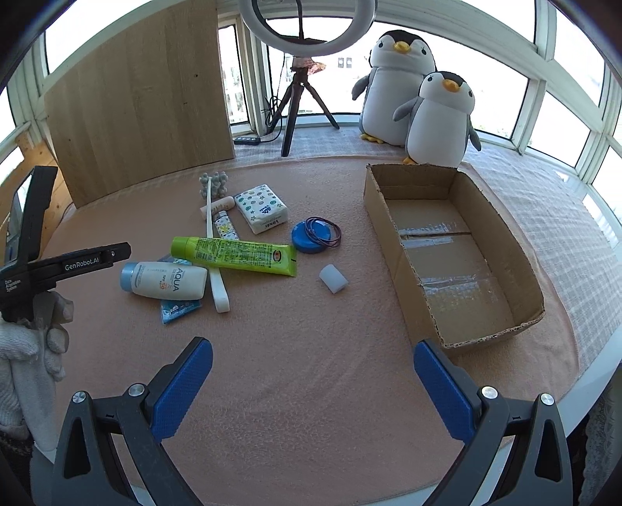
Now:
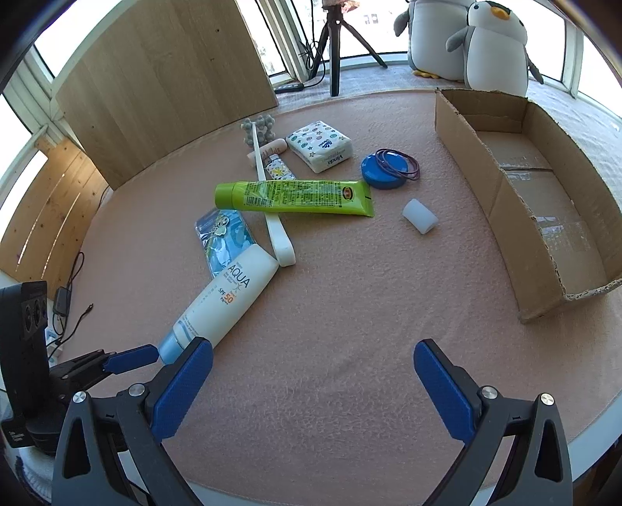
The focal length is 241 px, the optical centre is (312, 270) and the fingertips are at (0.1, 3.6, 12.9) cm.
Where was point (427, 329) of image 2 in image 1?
[330, 368]
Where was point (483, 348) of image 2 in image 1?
[379, 383]
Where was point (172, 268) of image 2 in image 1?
[128, 301]
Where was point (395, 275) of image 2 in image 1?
[307, 325]
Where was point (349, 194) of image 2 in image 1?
[278, 256]
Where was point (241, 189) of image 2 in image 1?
[193, 244]
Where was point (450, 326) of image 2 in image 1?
[350, 366]
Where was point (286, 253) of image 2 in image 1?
[223, 302]
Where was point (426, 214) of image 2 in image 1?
[338, 277]
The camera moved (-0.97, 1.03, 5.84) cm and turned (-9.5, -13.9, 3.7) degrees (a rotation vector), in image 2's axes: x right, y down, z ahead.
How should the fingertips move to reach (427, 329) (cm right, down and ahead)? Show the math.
Same point in image 1: (330, 368)
Lens distortion: too large to triangulate
Depth ≈ 16.2 cm
Right of the camera ≈ 8.6 cm
Down from the camera ≈ 4.5 cm
Offset = (right, down, depth) − fingertips = (8.6, 4.5, 16.2) − (0.1, 3.6, 12.9) = (8.5, 0.9, 3.3) cm
Between the fingers? no
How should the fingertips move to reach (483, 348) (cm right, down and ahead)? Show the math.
Same point in image 1: (379, 383)
Lens distortion: too large to triangulate
Depth ≈ 14.1 cm
Right of the camera ≈ 13.0 cm
Down from the camera ≈ 5.9 cm
Offset = (right, down, depth) − fingertips = (13.0, 5.9, 14.1) − (0.1, 3.6, 12.9) = (12.9, 2.3, 1.2) cm
Between the fingers? no
